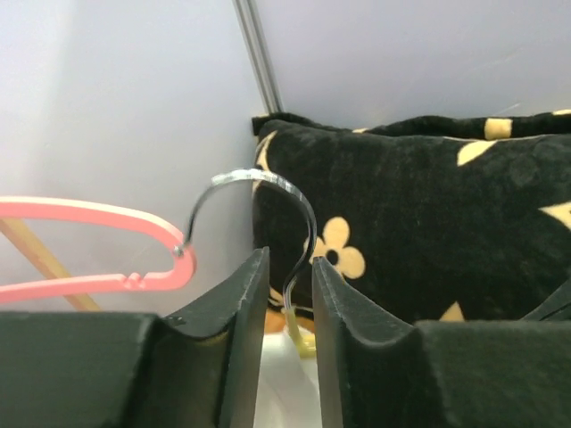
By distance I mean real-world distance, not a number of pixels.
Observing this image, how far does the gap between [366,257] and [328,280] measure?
1.329 feet

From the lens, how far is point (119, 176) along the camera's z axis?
0.563m

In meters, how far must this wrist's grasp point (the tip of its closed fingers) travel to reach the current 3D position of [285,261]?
0.466

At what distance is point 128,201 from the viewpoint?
0.584 m

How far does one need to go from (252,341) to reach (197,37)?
64.9 cm

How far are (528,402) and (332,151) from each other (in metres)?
0.555

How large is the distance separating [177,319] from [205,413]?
2.1 cm

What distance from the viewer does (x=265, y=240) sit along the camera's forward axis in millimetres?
645

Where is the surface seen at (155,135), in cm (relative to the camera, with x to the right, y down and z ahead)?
(-23.3, -14.2, 59.7)

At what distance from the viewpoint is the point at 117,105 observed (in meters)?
0.540

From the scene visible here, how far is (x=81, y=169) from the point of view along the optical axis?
518 mm

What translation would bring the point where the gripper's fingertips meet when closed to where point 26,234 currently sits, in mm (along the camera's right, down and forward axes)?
(-252, -2, 179)

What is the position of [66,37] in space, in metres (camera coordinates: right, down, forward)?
(-0.309, -0.248, 0.473)

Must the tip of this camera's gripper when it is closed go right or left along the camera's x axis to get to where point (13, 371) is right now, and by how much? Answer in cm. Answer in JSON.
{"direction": "left", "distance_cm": 2.4}

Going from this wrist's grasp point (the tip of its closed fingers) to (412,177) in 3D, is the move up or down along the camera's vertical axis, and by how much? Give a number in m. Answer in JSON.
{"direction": "up", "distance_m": 0.072}

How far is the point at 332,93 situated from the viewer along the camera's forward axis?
2.251ft

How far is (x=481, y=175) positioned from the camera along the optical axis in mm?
426

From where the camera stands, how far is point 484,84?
0.523 metres

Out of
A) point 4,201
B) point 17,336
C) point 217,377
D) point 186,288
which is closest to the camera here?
point 17,336

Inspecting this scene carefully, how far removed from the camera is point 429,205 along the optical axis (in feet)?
1.463

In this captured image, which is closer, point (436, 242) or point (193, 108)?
point (436, 242)

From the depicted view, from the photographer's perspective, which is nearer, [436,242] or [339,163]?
[436,242]

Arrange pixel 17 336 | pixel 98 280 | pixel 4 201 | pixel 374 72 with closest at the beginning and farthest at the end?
pixel 17 336, pixel 4 201, pixel 98 280, pixel 374 72

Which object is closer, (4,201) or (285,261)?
(4,201)

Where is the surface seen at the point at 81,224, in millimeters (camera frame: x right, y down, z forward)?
(-324, 11, 534)

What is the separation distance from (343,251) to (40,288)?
0.369 meters

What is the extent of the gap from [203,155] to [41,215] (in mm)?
451
